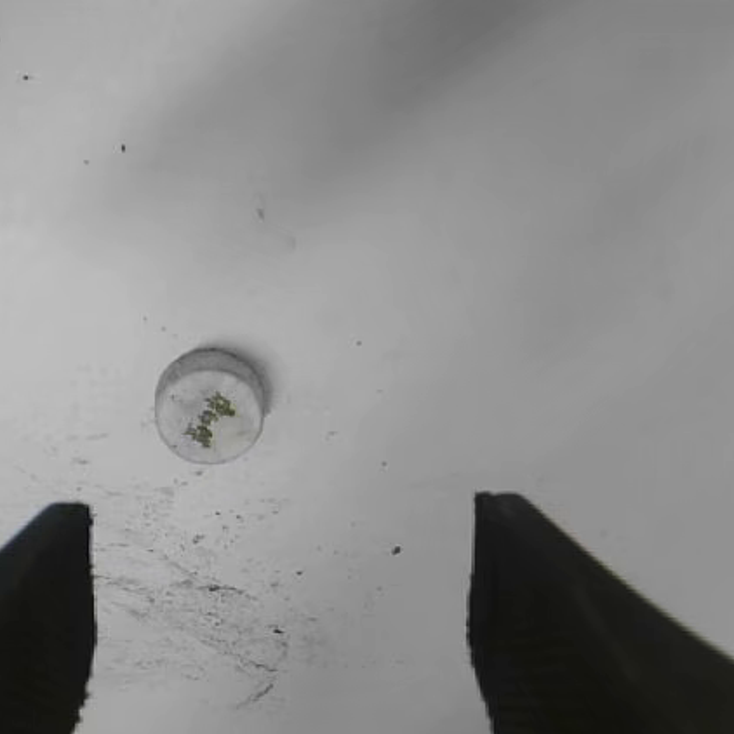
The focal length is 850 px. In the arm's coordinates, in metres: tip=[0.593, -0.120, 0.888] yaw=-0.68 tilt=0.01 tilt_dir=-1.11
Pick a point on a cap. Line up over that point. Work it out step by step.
Cap: pixel (209, 406)
Going straight down, the gripper lands at: (274, 304)
Offset right in the picture ~ -0.017 m
Offset up in the picture ~ -0.023 m
Picture right, in the arm's axes = (cos(yaw), sin(yaw)) = (cos(-0.68), sin(-0.68)) = (0.778, -0.629)
Picture up, in the arm's axes = (-sin(yaw), cos(yaw)) = (0.629, 0.778)
Move = offset right * picture right + offset up * picture up = -0.017 * (0.778, -0.629) + (-0.023) * (0.629, 0.778) = (-0.028, -0.007) m
Goal = tip + move = (0.593, -0.120) + (-0.028, -0.007) = (0.565, -0.127) m
Distance to move = sqrt((-0.028)**2 + (-0.007)**2) = 0.029 m
Lined up before moving (within 0.02 m)? 0.029 >= 0.02, so no
